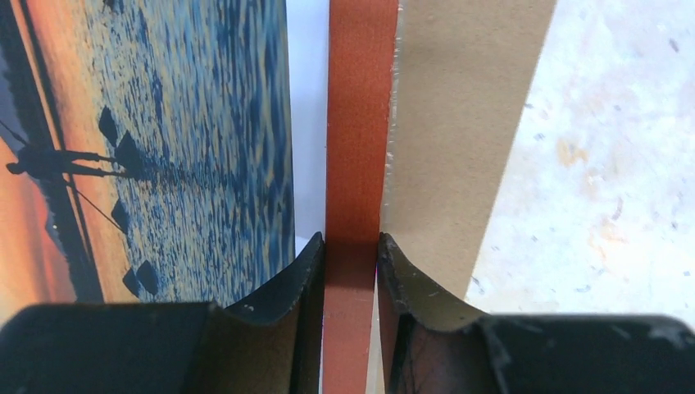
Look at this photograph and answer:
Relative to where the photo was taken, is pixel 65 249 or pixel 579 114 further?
pixel 65 249

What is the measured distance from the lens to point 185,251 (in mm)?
162

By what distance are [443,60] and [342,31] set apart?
0.046 meters

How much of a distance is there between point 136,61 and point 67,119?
0.040m

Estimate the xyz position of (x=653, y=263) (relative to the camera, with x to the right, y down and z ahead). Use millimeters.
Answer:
(142, 32, 165)

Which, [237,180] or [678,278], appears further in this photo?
[678,278]

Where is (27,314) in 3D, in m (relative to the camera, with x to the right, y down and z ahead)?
(-0.032, 0.011, 0.034)

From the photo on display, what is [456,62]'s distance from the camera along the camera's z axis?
5.24 inches

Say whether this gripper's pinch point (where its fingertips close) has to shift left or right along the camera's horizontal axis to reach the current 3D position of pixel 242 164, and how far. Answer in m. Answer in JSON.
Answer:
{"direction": "left", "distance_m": 0.045}

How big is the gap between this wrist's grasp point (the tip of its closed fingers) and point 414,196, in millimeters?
33

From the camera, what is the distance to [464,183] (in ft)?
0.499

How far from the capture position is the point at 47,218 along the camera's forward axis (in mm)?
158

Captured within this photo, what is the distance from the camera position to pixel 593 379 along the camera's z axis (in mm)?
30

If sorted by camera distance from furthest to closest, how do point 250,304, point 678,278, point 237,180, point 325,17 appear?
point 678,278, point 237,180, point 325,17, point 250,304

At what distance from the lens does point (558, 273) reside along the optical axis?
169mm

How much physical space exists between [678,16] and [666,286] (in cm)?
12.2

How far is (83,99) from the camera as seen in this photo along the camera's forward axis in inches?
5.35

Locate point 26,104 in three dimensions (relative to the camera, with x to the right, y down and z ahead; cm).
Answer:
(-12.9, -3.6, 13.8)

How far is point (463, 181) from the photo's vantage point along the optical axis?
152mm

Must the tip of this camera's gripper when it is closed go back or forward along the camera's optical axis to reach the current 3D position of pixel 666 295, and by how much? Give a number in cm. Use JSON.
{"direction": "forward", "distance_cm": 2.3}

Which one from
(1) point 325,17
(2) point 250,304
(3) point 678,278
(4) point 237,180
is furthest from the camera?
(3) point 678,278

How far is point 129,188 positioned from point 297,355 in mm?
126

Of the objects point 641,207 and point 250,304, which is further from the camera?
point 641,207

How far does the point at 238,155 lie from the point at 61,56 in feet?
0.237

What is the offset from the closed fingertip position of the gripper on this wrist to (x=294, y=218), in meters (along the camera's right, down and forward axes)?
(-0.025, -0.010, 0.004)

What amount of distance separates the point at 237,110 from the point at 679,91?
6.70 inches

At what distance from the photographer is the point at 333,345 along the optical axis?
0.153m
